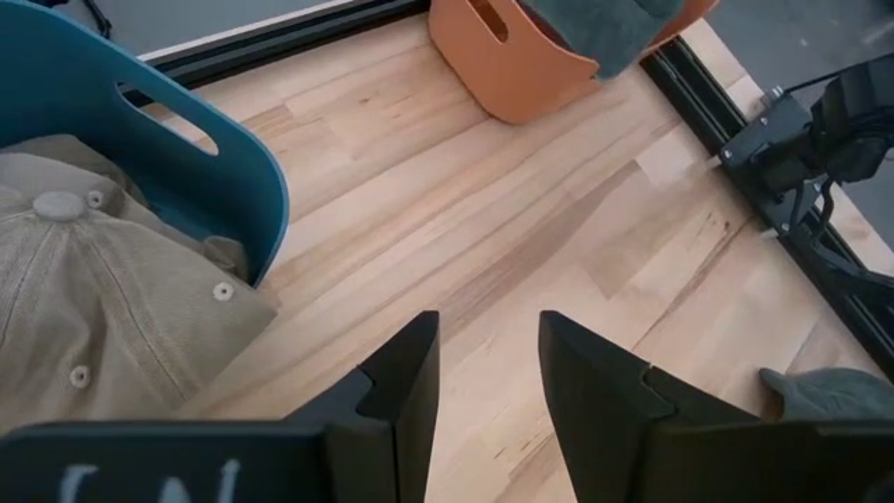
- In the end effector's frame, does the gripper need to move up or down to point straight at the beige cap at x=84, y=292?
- Down.
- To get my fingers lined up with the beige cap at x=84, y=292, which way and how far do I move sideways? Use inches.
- Left: 6.4 inches.
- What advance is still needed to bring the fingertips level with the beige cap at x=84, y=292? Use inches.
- Approximately 2.8 inches.
